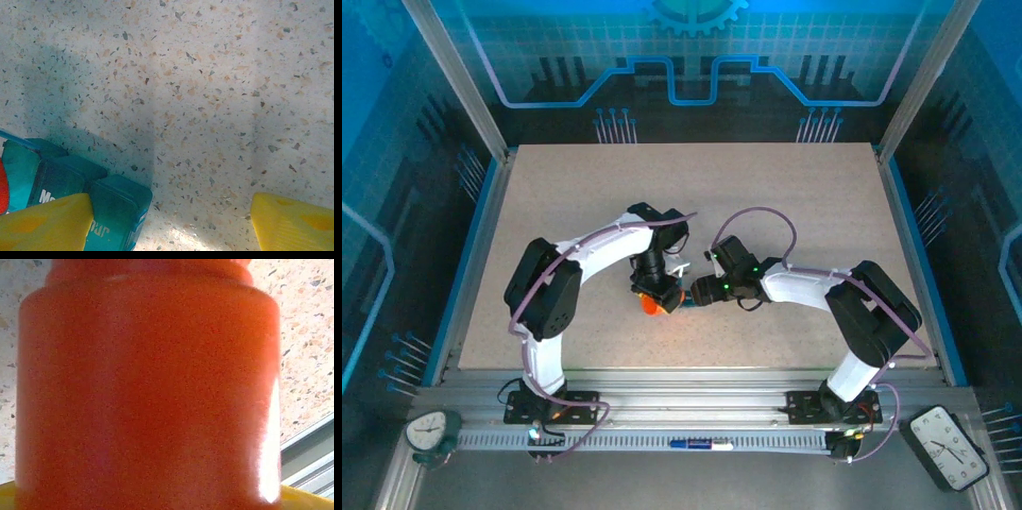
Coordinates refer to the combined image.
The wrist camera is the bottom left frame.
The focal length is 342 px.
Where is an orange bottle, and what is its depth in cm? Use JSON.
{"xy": [148, 380], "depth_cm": 6.0}
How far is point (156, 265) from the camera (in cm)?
6.4
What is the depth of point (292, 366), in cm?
16.4
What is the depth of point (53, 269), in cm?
7.4
